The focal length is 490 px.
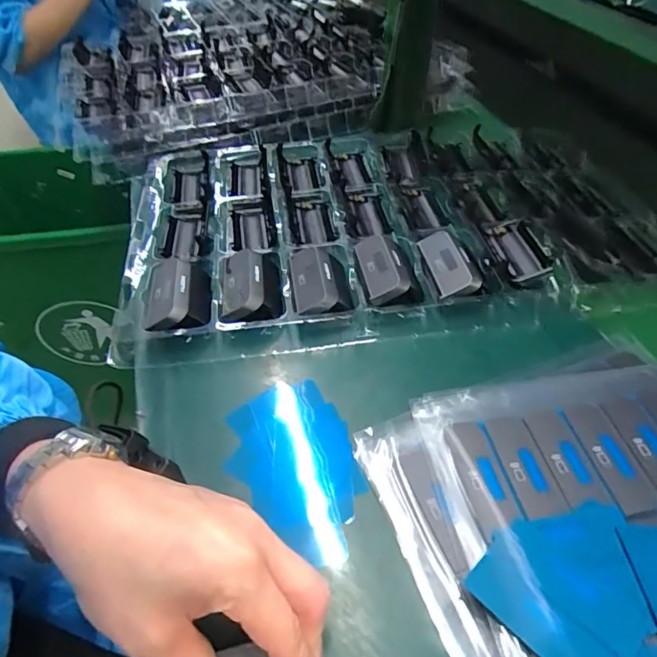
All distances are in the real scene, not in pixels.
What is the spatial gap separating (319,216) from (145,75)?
368 millimetres

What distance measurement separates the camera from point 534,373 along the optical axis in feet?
1.14

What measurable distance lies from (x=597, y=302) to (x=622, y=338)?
3.9 cm

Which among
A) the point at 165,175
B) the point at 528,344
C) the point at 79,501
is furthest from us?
the point at 165,175

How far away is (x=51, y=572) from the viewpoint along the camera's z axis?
350 mm

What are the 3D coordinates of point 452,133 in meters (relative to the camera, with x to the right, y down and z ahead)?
(0.148, -0.233, 0.581)

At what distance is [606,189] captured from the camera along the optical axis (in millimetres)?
544

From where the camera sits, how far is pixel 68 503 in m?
0.20

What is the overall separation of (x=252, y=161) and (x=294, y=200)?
10.4cm

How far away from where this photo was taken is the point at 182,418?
1.135ft

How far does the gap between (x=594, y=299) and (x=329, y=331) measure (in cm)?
22.3

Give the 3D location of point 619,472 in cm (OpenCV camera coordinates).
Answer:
(16.9, 8.3, 28.3)

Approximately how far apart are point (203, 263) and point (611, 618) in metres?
0.37

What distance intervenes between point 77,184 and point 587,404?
1.03m

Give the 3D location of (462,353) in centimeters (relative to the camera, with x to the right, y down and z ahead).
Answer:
(10.4, 1.9, 37.8)

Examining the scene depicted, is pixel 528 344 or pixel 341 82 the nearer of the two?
pixel 528 344

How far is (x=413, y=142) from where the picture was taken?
56.7 centimetres

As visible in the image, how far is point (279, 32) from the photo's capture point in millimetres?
745

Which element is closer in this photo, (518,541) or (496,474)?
(518,541)

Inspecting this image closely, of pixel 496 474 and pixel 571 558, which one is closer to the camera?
pixel 571 558

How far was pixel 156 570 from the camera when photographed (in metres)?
0.19

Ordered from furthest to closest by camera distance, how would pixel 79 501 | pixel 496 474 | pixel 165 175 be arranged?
pixel 165 175, pixel 496 474, pixel 79 501

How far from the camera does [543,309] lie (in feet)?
1.32
